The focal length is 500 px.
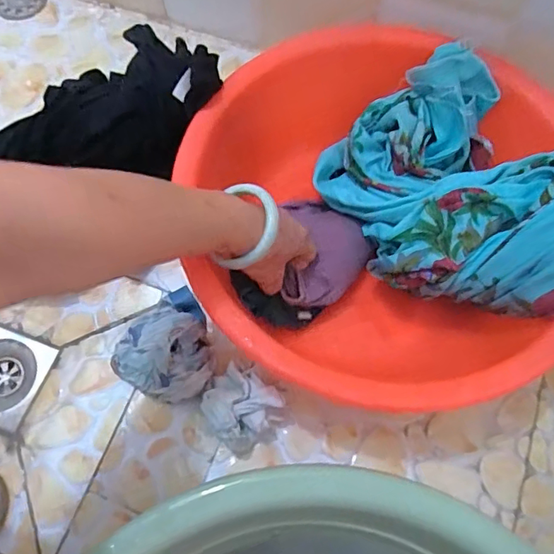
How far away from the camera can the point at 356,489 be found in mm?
344

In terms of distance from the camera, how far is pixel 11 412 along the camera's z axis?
1.727 feet

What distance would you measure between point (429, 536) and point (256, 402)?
19.0cm

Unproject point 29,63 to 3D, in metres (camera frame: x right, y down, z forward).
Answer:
(-0.335, -0.289, 0.679)

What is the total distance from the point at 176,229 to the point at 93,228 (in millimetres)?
65

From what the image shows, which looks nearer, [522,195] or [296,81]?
[522,195]

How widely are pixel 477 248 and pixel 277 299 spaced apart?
0.647ft

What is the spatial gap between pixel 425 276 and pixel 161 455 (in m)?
0.318

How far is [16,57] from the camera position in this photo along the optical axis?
2.230 feet

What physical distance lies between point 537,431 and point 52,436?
1.619ft

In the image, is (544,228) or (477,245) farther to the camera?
(477,245)

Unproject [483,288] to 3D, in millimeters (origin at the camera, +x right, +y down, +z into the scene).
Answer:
(189, 11, 460)

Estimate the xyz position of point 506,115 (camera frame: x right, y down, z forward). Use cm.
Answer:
(26.5, -18.6, 58.0)

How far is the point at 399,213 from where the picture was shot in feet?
1.681

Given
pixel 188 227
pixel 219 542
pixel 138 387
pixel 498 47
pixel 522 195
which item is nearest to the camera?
pixel 188 227

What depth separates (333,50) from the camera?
1.727 feet

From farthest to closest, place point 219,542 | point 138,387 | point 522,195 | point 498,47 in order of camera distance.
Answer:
point 498,47 > point 138,387 > point 522,195 > point 219,542

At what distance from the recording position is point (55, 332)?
0.555 m

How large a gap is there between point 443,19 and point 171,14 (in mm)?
371

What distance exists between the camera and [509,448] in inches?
19.89

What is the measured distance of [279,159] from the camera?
587mm

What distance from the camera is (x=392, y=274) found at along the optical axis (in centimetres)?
49.2

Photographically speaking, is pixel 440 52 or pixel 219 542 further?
pixel 440 52
